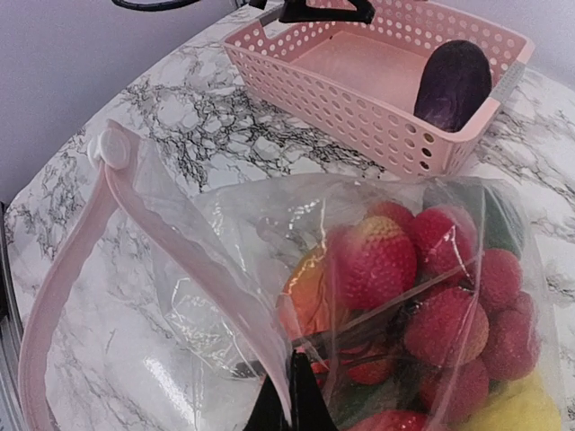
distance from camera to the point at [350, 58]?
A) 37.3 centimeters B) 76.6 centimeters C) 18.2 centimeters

A

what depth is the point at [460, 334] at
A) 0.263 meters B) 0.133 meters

B

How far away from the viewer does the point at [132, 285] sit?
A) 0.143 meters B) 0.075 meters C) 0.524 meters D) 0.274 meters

D

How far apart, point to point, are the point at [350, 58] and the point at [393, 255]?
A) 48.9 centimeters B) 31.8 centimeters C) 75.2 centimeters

B

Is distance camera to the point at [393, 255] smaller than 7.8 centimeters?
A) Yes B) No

B

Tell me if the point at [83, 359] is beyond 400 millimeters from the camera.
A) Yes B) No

B

